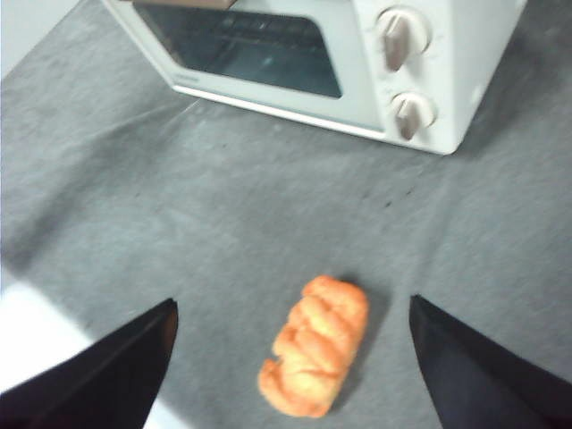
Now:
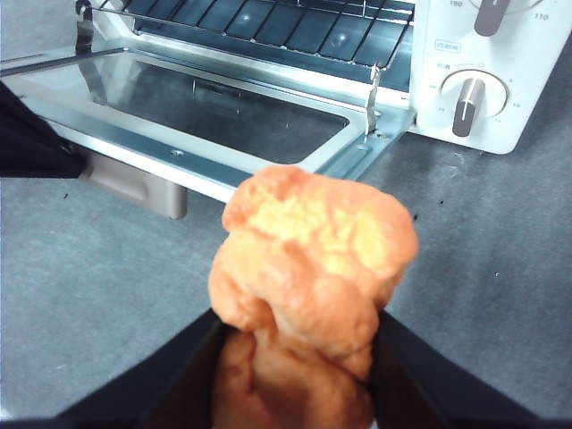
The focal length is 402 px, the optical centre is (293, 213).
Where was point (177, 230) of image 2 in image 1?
[214, 219]
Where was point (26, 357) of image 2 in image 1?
[108, 310]
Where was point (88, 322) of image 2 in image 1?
[151, 285]
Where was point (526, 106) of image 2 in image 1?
[450, 117]
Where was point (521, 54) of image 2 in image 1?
[431, 81]
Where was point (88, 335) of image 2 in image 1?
[151, 294]
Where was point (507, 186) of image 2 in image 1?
[460, 179]
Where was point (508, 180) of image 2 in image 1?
[462, 175]
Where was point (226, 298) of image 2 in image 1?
moved
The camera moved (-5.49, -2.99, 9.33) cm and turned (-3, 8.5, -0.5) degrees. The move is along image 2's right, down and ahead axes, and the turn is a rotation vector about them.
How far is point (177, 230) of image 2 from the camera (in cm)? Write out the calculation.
Same point in image 1: (214, 219)
Lens distortion: small
With the camera's turn undone = (214, 219) rotated by (3, -8.5, 0.5) degrees = (150, 197)
Disparity in y = 197 - 230 = -33 px
Pixels from centre = 197 - 213 = -16 px
Depth = (focal length · move down - pixels from centre · move ahead) / disparity = (402 · (-2.99) - (-16) · 9.33) / (-33) = (-1201.98 - (-149.28)) / (-33) = -1052.7 / (-33) = 31.9 cm
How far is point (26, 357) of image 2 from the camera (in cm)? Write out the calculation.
Same point in image 1: (108, 310)
Lens distortion: small
With the camera's turn undone = (108, 310) rotated by (3, -8.5, 0.5) degrees = (32, 293)
Disparity in y = 293 - 357 = -64 px
Pixels from centre = 293 - 213 = 80 px
Depth = (focal length · move down - pixels from centre · move ahead) / disparity = (402 · (-2.99) - 80 · 9.33) / (-64) = (-1201.98 - 746.4) / (-64) = -1948.38 / (-64) = 30.4 cm
